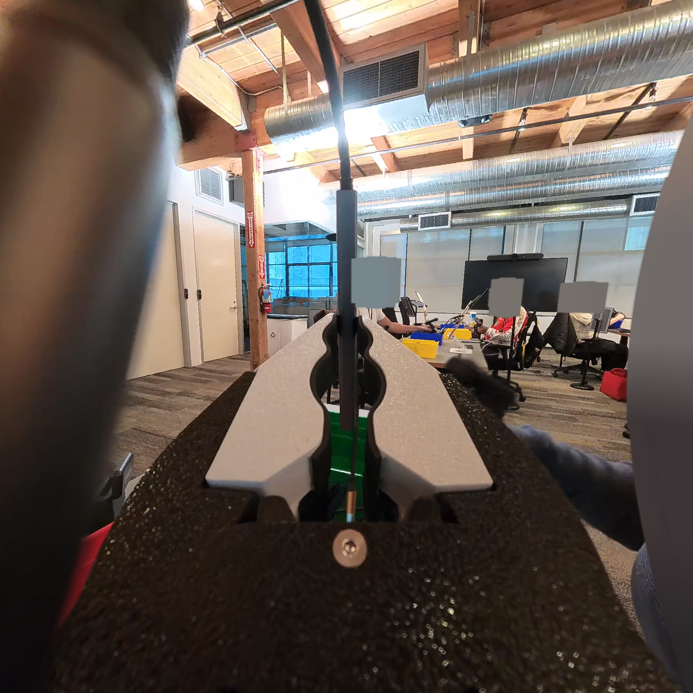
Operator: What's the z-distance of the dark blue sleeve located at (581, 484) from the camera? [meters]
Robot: 0.36 m
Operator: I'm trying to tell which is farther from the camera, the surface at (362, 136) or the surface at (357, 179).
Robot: the surface at (357, 179)
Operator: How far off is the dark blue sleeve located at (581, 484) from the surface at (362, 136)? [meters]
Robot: 3.24 m
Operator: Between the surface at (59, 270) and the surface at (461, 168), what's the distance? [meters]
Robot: 5.26 m
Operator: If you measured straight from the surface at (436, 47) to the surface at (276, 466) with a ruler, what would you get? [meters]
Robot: 4.01 m
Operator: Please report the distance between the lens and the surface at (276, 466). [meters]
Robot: 0.07 m
